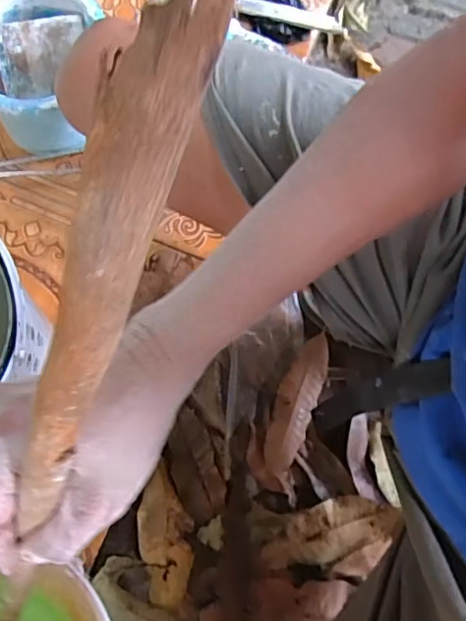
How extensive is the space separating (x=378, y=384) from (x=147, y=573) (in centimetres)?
29.6

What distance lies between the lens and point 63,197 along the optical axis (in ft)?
1.933

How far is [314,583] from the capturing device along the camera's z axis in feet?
1.742

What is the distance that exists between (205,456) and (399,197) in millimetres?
372

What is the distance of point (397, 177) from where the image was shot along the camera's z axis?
263 mm

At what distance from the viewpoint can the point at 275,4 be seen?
0.652 meters

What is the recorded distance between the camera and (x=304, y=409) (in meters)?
0.588

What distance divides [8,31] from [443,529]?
0.549m

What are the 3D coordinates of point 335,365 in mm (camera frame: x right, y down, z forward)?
(106, 56, 612)

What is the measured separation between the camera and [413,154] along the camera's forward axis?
26.2 centimetres

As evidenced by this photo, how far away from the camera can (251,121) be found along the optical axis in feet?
1.219

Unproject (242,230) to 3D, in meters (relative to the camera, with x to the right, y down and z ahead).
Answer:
(0.003, -0.040, 0.279)

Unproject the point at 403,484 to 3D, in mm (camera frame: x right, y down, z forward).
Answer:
(110, 114, 390)

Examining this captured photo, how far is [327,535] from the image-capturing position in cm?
55.6

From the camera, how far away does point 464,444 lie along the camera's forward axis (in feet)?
1.155
